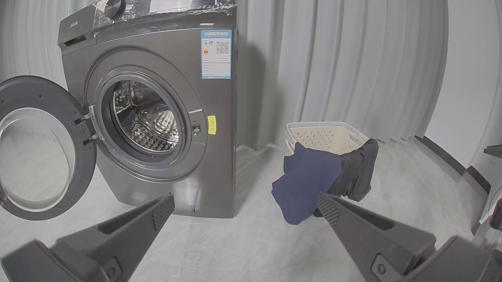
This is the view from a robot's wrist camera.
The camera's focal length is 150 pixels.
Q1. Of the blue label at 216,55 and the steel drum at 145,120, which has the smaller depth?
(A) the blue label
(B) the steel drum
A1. (A) the blue label

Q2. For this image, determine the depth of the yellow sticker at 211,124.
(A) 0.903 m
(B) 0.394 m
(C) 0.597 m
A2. (B) 0.394 m

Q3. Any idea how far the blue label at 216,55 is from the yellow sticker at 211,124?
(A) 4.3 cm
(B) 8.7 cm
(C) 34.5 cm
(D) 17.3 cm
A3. (D) 17.3 cm

